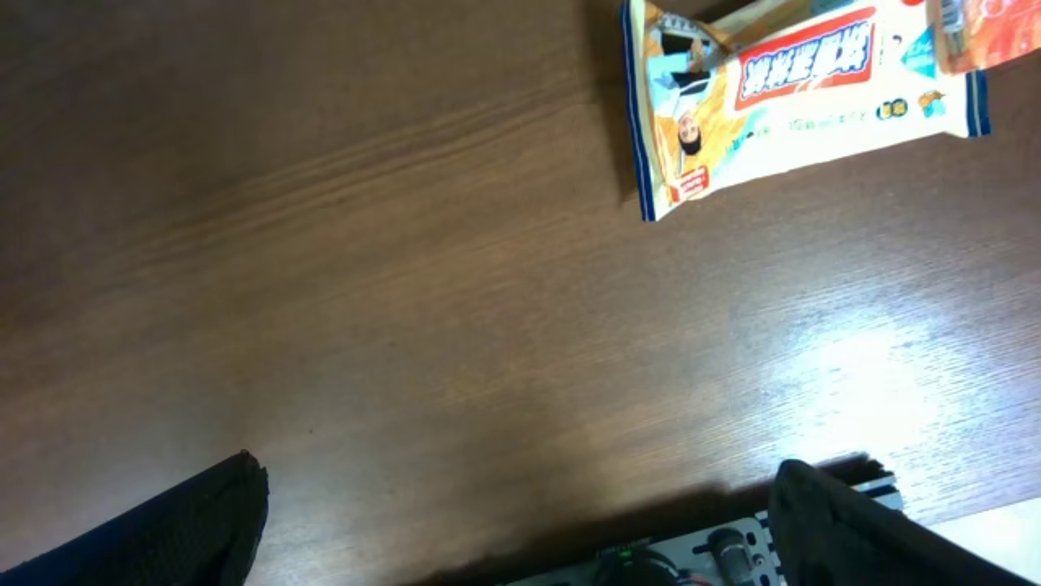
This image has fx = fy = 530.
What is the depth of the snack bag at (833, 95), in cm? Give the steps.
Real size ≈ 22.2 cm
Endpoints: (628, 111), (985, 84)
Size in the image = sqrt((985 - 628)^2 + (111 - 84)^2) = 358 px
Distance from the camera = focal length * real size / size in the image = 530 * 22.2 / 358 = 32.9 cm
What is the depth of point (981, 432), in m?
0.384
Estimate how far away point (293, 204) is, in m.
0.405
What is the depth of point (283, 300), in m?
0.416
